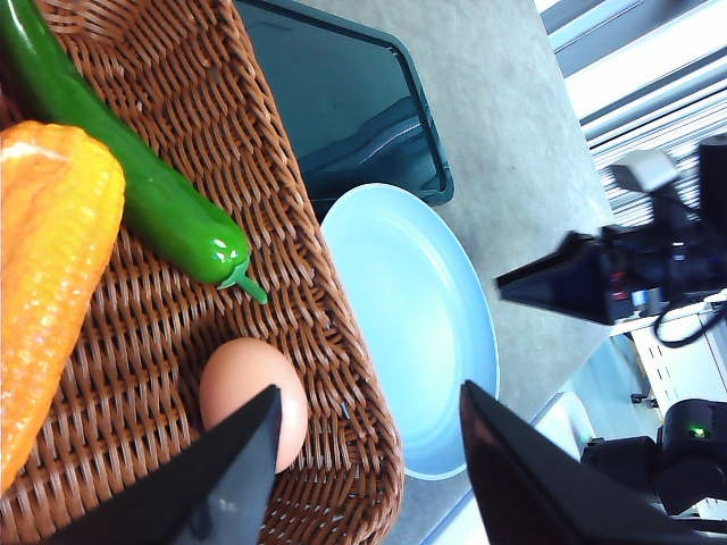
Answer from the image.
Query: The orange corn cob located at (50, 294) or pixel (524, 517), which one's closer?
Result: Pixel (524, 517) is closer to the camera.
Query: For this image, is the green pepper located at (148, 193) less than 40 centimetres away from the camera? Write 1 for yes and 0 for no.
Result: 1
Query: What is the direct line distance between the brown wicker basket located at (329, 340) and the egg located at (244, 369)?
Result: Around 4.6 centimetres.
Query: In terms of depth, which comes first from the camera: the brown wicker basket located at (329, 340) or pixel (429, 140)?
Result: The nearer one is the brown wicker basket located at (329, 340).
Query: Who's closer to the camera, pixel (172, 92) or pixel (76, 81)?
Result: Pixel (76, 81) is nearer.
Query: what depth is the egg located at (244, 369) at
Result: Its depth is about 22.4 centimetres.
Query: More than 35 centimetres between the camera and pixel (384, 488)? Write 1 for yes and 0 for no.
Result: 0
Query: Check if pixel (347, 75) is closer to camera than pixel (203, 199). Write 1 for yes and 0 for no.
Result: 0
